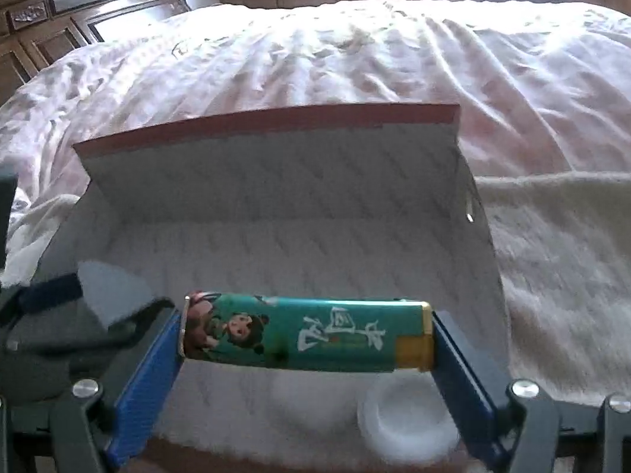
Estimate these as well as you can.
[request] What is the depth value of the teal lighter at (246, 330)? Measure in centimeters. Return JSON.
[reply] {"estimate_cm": 10.5}
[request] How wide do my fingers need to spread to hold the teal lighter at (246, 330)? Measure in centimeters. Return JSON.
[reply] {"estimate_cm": 2.1}
